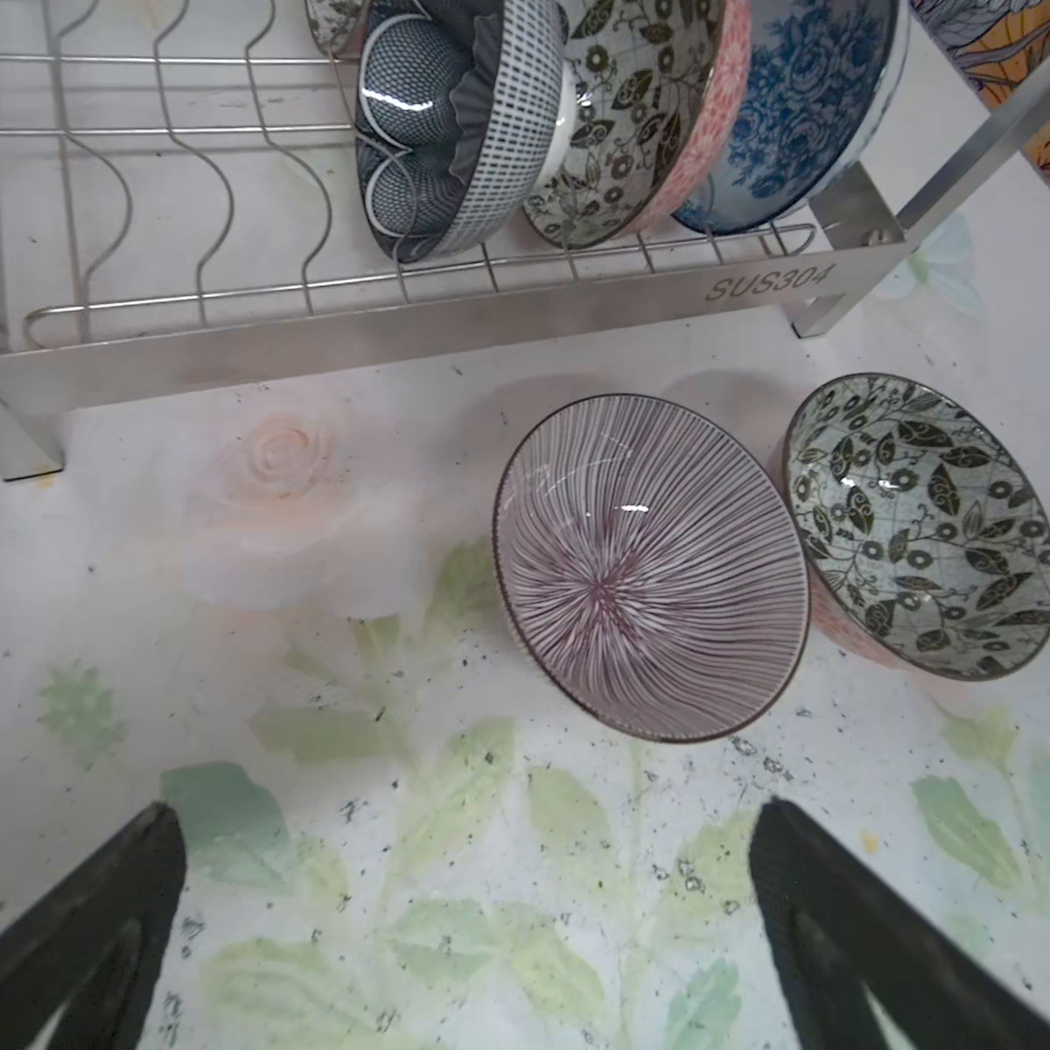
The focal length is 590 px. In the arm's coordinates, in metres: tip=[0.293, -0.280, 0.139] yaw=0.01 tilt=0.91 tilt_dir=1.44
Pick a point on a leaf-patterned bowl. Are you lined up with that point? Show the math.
Leaf-patterned bowl: at (916, 508)
Going straight down, the gripper lands at: (399, 819)
Error right in the image ~ 0.228 m
Error up in the image ~ 0.117 m
Image right, in the arm's axes = (cos(yaw), sin(yaw)) = (cos(0.01), sin(0.01)) = (1.000, 0.010)
Image up, in the arm's axes = (-sin(yaw), cos(yaw)) = (-0.010, 1.000)
Move = error right * image right + error up * image up = 0.228 * (1.000, 0.010) + 0.117 * (-0.010, 1.000) = (0.227, 0.119) m
Goal = tip + move = (0.293, -0.280) + (0.227, 0.119) = (0.520, -0.161) m
Length of the move = sqrt(0.227**2 + 0.119**2) = 0.256 m
Lined up (within 0.02 m)? 0.256 >= 0.02, so no
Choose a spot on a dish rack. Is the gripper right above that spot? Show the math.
Dish rack: at (170, 256)
Going straight down, the gripper lands at: (399, 819)
Error right in the image ~ -0.116 m
Error up in the image ~ 0.217 m
Image right, in the arm's axes = (cos(yaw), sin(yaw)) = (cos(0.01), sin(0.01)) = (1.000, 0.010)
Image up, in the arm's axes = (-sin(yaw), cos(yaw)) = (-0.010, 1.000)
Move = error right * image right + error up * image up = -0.116 * (1.000, 0.010) + 0.217 * (-0.010, 1.000) = (-0.118, 0.216) m
Goal = tip + move = (0.293, -0.280) + (-0.118, 0.216) = (0.175, -0.064) m
Length of the move = sqrt((-0.118)**2 + 0.216**2) = 0.246 m
Lined up (within 0.02 m)? 0.246 >= 0.02, so no
